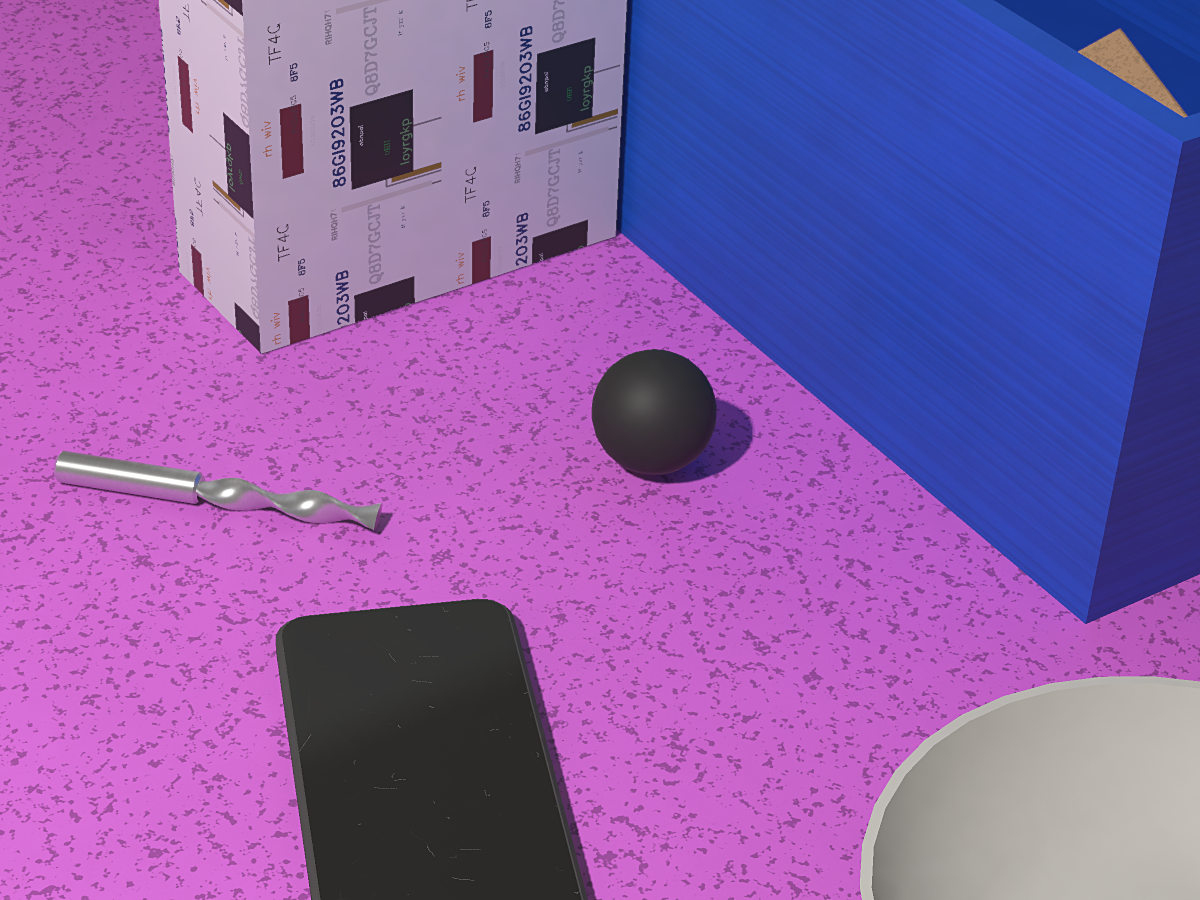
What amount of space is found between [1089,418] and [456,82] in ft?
0.840

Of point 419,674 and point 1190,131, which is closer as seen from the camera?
point 1190,131

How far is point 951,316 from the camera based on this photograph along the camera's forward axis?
781 mm

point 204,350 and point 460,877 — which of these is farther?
point 204,350

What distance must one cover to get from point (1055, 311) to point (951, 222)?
0.050 m

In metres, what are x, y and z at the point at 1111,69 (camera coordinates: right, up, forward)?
(0.181, 0.135, 0.882)

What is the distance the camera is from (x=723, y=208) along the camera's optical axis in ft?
2.877

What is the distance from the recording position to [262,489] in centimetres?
79.3

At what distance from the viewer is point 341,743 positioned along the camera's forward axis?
70.3 cm

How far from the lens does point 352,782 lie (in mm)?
691

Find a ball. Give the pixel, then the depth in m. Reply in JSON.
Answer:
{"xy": [654, 411], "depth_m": 0.796}

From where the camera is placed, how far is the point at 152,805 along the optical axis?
2.272 ft

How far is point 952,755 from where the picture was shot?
67.5 cm

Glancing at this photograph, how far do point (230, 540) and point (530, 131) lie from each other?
0.197 m

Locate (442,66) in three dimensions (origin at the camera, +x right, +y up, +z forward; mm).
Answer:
(-54, 131, 850)

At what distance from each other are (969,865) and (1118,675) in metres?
0.110

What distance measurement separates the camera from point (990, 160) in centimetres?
74.1

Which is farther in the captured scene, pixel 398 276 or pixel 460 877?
pixel 398 276
